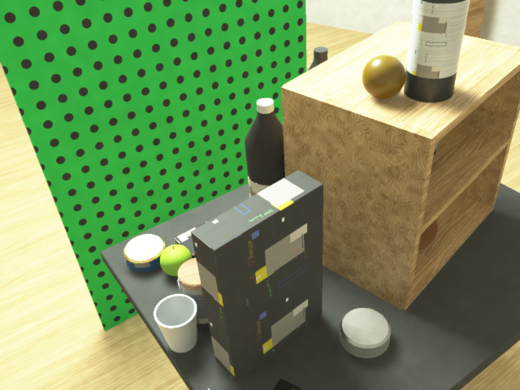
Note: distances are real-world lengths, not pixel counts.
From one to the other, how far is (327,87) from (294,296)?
1.147ft

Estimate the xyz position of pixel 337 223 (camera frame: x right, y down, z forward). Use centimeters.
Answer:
(14.1, 5.2, 95.4)

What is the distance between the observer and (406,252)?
2.846 feet

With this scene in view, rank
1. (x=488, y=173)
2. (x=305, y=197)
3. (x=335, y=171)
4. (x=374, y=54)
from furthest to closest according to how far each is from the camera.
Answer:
(x=488, y=173) → (x=374, y=54) → (x=335, y=171) → (x=305, y=197)

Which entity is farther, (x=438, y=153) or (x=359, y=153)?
(x=438, y=153)

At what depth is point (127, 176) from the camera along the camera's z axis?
1493mm

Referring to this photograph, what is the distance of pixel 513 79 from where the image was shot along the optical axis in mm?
966

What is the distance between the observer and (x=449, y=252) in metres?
1.034

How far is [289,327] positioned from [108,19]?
842 millimetres

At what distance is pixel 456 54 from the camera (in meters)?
0.767

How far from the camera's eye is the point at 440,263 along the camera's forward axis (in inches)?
39.82

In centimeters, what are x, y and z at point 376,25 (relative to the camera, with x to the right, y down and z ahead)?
(79.0, -114.8, 356.3)

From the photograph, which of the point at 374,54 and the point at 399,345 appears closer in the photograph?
the point at 399,345

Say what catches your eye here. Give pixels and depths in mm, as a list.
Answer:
- cup [175,316]: 923 mm
- can [144,253]: 1060 mm

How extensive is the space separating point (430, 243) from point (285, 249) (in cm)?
39.1

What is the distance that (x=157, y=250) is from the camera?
1.064m

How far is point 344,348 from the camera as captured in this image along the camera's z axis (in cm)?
88.6

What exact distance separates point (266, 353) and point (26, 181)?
6.403 ft
